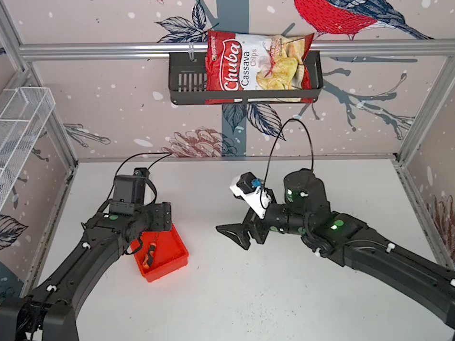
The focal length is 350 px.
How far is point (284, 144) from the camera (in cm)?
123.6
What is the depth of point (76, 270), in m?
0.513
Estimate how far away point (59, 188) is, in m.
1.217
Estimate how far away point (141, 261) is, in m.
0.937
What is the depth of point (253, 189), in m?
0.653
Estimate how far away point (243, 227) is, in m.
0.675
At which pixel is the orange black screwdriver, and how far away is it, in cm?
(148, 262), 95.4 cm
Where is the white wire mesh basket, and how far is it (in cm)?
(0, 155), 81.5 cm
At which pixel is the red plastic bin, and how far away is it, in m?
(168, 258), 0.945 m
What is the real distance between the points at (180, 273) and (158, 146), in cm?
49.1
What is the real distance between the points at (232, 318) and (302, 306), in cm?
18.3
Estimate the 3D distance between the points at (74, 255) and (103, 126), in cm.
73.1
